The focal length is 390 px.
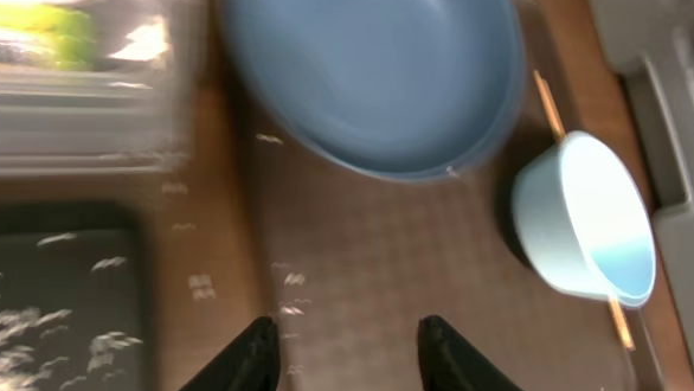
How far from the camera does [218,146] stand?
247 millimetres

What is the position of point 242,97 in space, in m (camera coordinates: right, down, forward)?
(-0.070, -0.065, 0.258)

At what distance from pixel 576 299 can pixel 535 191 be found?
10.5cm

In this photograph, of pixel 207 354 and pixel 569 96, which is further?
pixel 569 96

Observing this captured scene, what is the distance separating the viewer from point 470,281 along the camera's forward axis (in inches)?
11.17

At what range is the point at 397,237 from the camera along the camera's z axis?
272mm

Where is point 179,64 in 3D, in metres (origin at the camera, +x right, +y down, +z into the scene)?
(-0.109, -0.085, 0.249)

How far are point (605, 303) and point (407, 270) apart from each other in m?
0.187

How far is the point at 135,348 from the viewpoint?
0.206 m

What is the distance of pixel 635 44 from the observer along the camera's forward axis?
0.370 m

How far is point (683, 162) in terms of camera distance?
1.102 feet

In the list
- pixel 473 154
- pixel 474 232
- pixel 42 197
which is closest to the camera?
pixel 42 197

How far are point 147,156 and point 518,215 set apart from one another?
0.261m

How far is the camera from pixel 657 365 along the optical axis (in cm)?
31.6

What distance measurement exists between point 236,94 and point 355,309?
0.164m

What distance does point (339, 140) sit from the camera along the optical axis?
27.1 centimetres

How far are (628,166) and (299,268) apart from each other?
332mm

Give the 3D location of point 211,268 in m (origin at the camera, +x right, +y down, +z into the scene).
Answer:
(-0.081, 0.044, 0.229)

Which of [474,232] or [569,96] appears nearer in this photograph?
[474,232]

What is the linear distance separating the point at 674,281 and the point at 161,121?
17.36 inches

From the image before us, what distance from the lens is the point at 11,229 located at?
7.80 inches

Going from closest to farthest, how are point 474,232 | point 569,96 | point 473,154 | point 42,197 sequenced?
point 42,197, point 473,154, point 474,232, point 569,96
